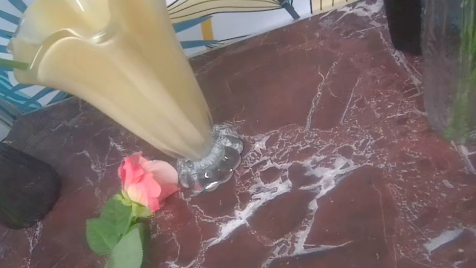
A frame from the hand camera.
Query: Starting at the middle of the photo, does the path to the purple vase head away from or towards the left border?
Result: Towards
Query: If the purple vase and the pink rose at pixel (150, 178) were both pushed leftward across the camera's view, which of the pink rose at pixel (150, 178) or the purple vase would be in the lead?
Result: The purple vase
